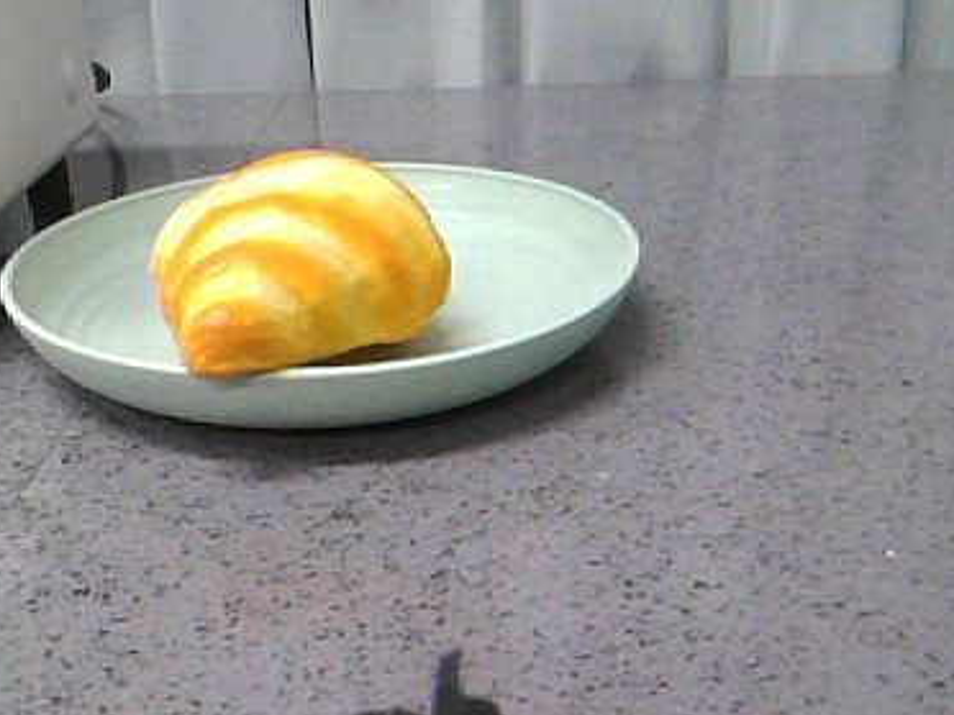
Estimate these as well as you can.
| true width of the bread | 78 mm |
